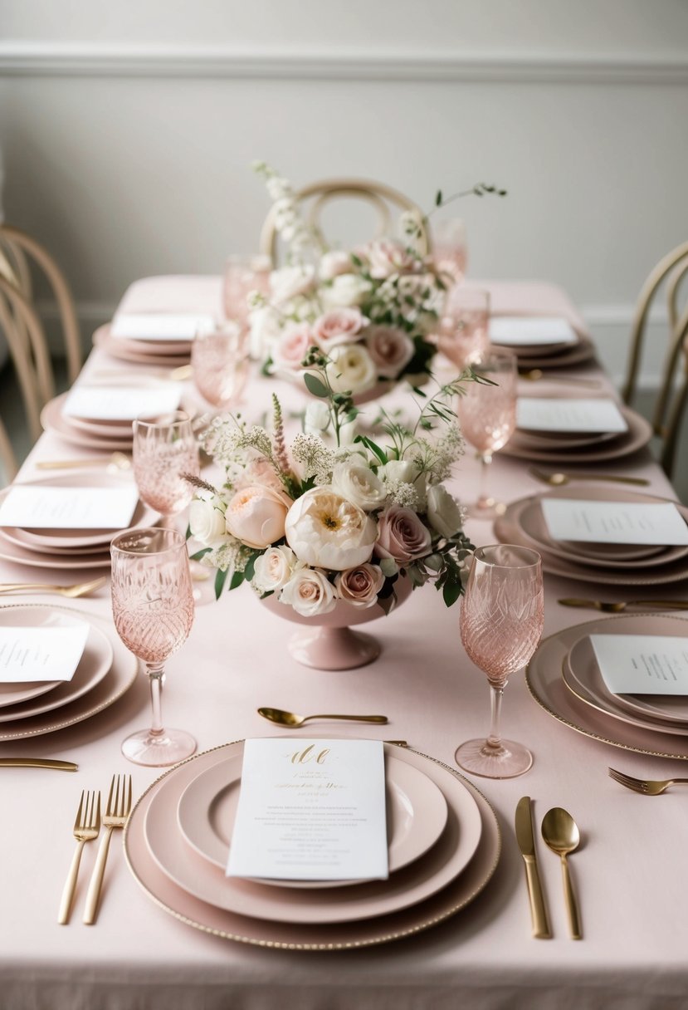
**Question:** Say the depth of the stacked plate at (309, 908).
[a] 1.38 m
[b] 0.70 m
**Answer:** a

**Question:** How far away does the white place card at (309, 810) sit from the point where this was shot?
[a] 1.49 m
[b] 0.74 m
**Answer:** a

**Question:** Less than 1.1 m between the lens and the pink wine glass at (153, 627)?
[a] Yes
[b] No
**Answer:** b

**Question:** Guess how far the gold fork at (110, 823) is from the lens.
[a] 0.72 m
[b] 1.51 m
[c] 1.04 m
[d] 0.50 m
**Answer:** b

